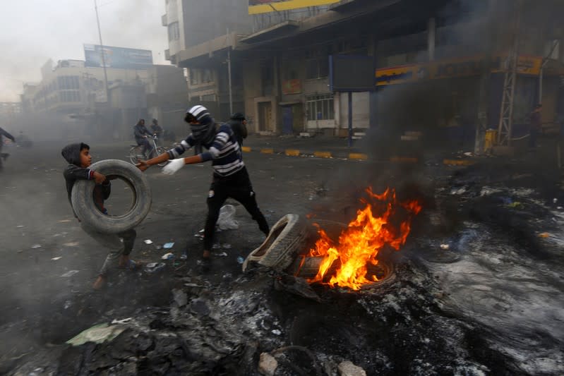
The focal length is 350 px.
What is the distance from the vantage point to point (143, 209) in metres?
3.91

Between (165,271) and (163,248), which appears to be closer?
(165,271)

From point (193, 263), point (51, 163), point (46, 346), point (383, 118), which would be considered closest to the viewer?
point (46, 346)

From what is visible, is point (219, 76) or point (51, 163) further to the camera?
point (219, 76)

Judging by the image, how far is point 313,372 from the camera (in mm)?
2402

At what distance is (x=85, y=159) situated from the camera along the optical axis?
11.7 feet

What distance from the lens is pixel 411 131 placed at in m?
11.1

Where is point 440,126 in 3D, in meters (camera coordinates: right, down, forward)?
(5.23, -2.03, 11.70)

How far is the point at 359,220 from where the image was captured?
4656 mm

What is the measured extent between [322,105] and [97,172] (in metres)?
19.7

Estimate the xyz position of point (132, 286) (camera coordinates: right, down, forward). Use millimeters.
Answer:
(-1553, 1026, 3672)

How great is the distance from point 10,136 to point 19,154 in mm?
12009

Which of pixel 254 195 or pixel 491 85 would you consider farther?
pixel 491 85

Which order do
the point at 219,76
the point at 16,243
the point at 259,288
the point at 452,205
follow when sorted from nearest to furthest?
the point at 259,288 → the point at 16,243 → the point at 452,205 → the point at 219,76

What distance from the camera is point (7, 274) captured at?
4.04 m

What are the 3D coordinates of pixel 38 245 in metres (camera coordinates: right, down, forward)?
(-3.43, 0.80, 4.98)

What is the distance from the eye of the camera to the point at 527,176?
789 cm

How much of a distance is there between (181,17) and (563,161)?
3649 cm

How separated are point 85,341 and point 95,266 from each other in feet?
5.76

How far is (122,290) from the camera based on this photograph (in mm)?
3604

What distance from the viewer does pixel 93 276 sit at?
3.94m

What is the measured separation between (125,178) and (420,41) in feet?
56.2

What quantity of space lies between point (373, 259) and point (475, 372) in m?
1.71
